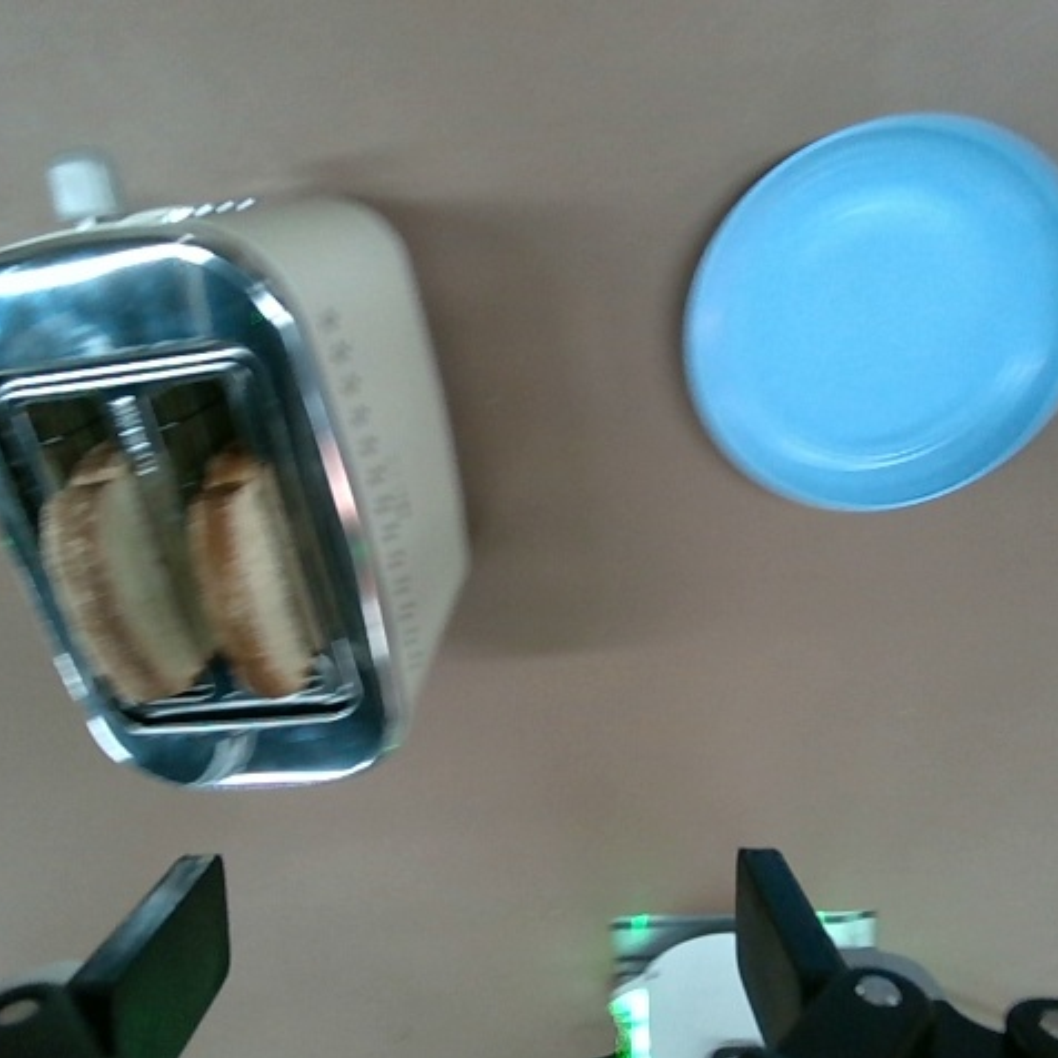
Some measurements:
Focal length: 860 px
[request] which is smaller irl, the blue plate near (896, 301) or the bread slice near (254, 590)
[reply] bread slice
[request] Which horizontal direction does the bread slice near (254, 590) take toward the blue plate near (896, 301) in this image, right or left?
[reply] right
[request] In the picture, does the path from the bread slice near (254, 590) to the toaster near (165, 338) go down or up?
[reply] up
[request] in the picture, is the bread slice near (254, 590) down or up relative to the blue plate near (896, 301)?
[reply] down
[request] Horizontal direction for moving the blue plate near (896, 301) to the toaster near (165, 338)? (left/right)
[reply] left
